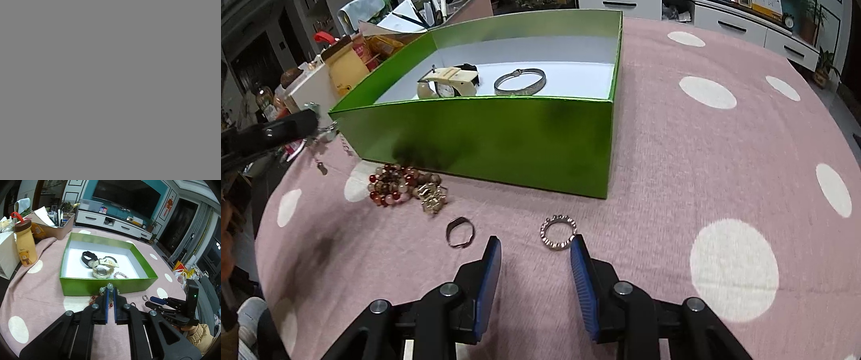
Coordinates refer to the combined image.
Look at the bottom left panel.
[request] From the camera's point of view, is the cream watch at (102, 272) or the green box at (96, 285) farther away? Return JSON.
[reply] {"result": "cream watch"}
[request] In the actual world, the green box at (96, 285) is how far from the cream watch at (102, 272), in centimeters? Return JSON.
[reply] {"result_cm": 8.6}
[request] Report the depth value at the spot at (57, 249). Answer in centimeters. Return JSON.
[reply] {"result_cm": 28.3}
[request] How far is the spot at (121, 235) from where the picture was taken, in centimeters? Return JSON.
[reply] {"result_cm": 201.8}
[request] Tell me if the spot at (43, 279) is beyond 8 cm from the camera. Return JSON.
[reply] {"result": true}
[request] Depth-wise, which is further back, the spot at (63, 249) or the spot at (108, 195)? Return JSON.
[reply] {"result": "spot at (108, 195)"}
